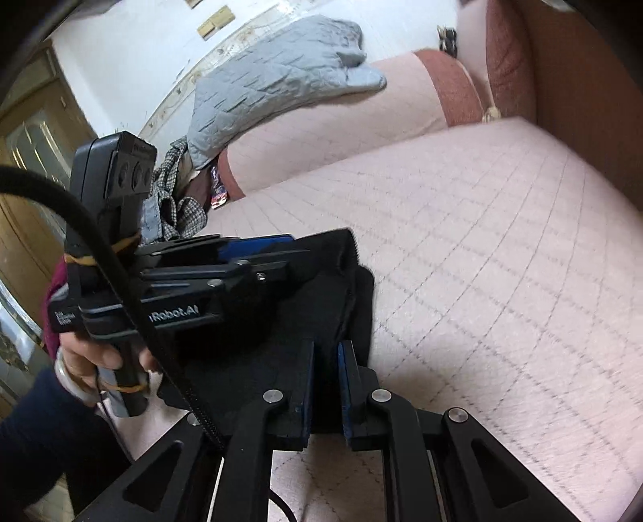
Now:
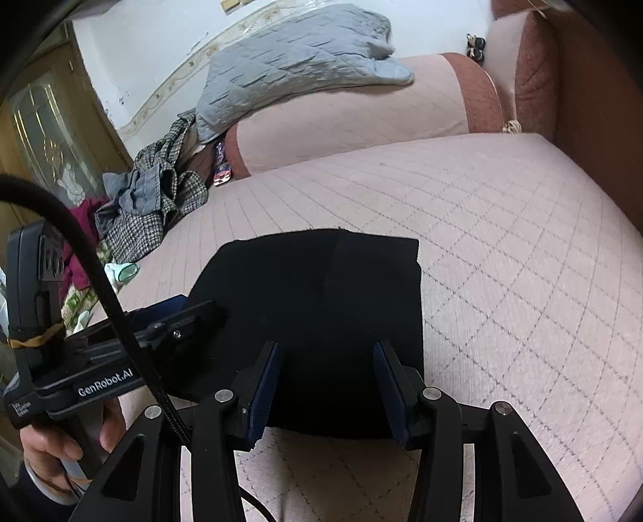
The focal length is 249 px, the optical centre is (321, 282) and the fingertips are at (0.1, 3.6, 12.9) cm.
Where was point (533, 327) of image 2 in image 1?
[493, 323]
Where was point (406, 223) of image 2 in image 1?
[373, 230]
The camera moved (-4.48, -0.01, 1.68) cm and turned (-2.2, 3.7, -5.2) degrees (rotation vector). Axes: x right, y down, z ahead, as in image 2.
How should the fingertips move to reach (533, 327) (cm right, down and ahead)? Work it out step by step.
Same point in image 1: (493, 323)
Lens distortion: too large to triangulate
Depth by eye: about 12.0 cm
Right of the camera: about 14.2 cm
Down from the camera: about 3.0 cm
Offset = (right, down, depth) - fingertips = (14.2, 3.0, 12.0) - (0.1, 3.6, 12.9) = (14.1, -0.6, -0.9) cm
Between the fingers? no
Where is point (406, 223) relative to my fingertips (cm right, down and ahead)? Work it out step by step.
Same point in image 1: (373, 230)
Lens distortion: too large to triangulate
Depth by eye: about 25.0 cm
Right of the camera: about 9.1 cm
Down from the camera: about -6.4 cm
Offset = (right, down, depth) - fingertips = (9.1, -6.4, 25.0) - (0.1, 3.6, 12.9) = (9.0, -10.0, 12.1) cm
Between the fingers? no
